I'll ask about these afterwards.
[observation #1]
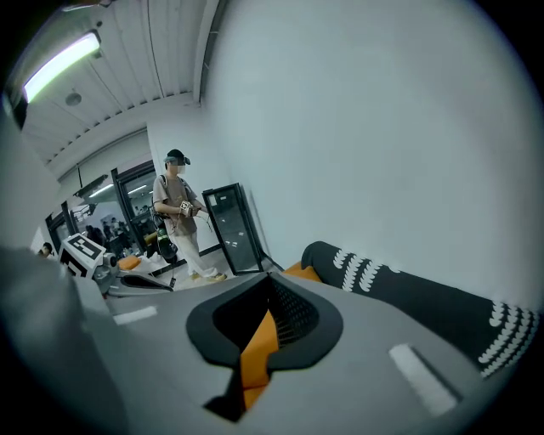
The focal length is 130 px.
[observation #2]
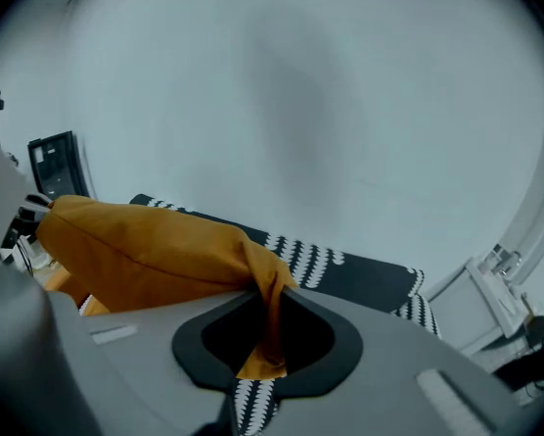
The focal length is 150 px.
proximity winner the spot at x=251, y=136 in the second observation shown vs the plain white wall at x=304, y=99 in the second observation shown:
the plain white wall at x=304, y=99 in the second observation shown
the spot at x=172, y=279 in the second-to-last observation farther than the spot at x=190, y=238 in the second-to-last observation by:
0.3 metres
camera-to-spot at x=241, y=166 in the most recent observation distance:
0.5 metres
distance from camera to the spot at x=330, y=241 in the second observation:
0.5 metres
